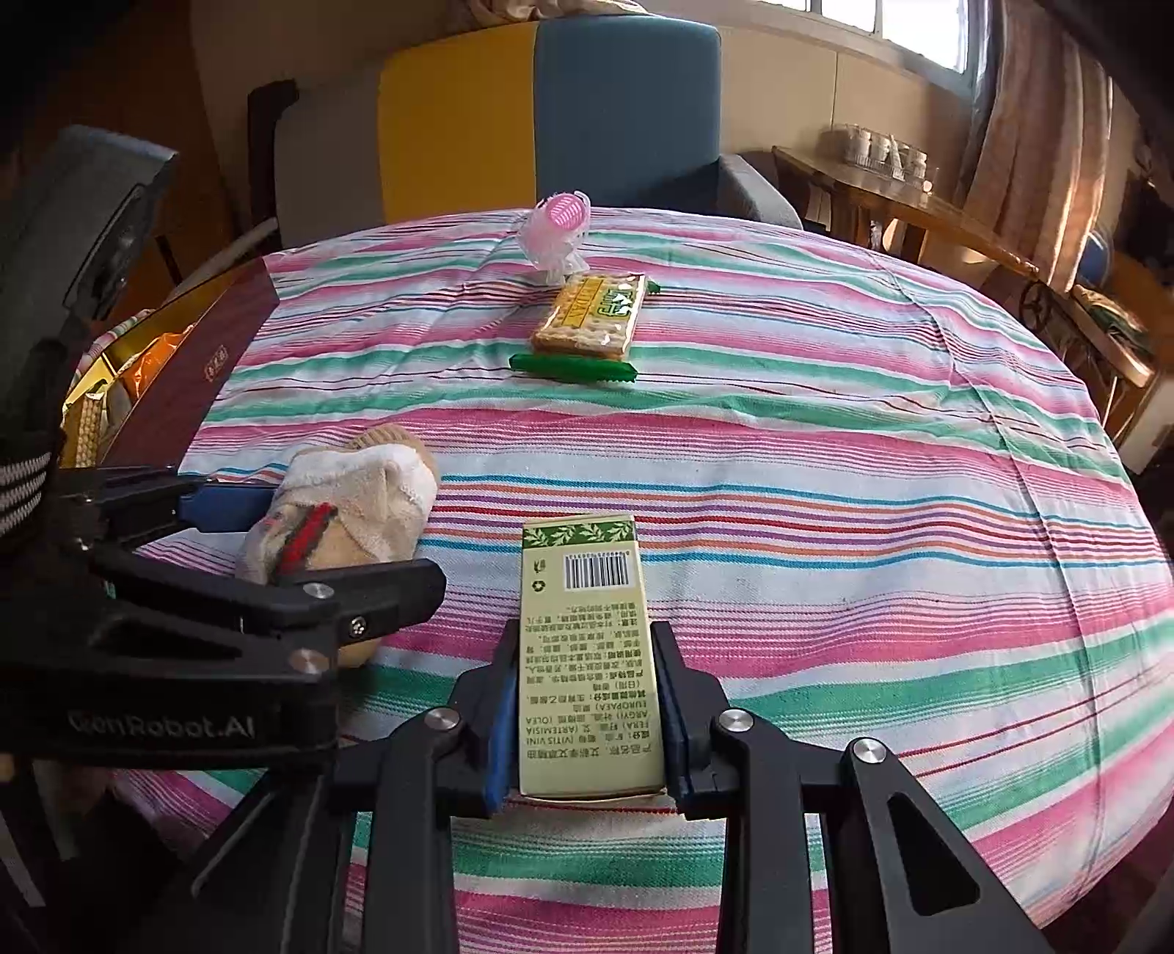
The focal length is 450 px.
How wide must the gripper open to fit around the green box located at (587,660) in m? Number only. Answer: 0.03
depth check: the striped tablecloth located at (844,478) vs the green box located at (587,660), which is farther Answer: striped tablecloth
